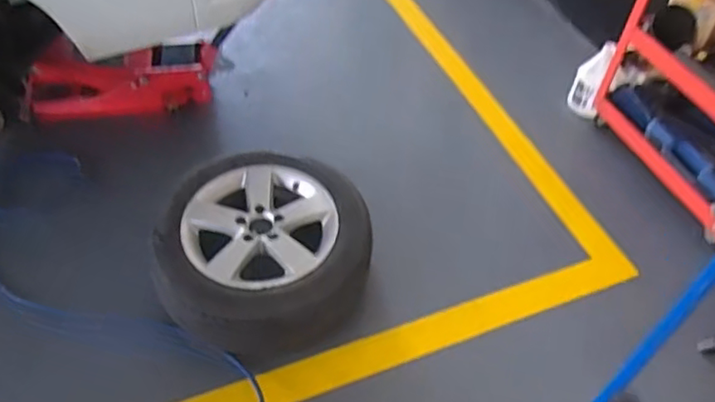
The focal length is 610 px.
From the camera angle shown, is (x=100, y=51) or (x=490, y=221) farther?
(x=490, y=221)

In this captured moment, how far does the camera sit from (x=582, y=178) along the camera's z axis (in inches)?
92.34

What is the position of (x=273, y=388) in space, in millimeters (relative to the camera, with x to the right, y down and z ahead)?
(-208, 463, 1505)

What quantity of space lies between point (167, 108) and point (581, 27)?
1776 mm

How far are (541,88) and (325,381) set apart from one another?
165.4 centimetres

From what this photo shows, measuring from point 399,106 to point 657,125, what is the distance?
0.923 meters

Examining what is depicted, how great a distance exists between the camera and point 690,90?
1859 millimetres

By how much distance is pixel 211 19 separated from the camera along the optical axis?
5.423 feet

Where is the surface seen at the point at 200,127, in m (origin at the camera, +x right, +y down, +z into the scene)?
(-0.539, -0.252, 2.088)

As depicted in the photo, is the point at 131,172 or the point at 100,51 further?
the point at 131,172

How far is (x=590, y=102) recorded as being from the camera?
7.174 feet

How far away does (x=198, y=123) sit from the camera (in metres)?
2.089

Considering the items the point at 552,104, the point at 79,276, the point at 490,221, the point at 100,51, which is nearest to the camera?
the point at 100,51

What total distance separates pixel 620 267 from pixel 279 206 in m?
1.006

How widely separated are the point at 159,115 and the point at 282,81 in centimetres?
51.6

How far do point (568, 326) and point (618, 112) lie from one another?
89.6 cm

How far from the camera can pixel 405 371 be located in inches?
59.06

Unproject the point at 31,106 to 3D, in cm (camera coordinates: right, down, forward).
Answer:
(-100.5, -29.0, 187.3)

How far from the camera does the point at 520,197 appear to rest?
2.039m

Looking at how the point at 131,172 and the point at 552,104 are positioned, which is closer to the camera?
the point at 131,172

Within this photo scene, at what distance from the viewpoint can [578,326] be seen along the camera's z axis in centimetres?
157.8

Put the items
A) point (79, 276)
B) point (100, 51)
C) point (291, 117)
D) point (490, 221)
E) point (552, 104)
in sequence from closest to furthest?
point (100, 51), point (79, 276), point (490, 221), point (291, 117), point (552, 104)

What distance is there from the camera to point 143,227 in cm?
194.9
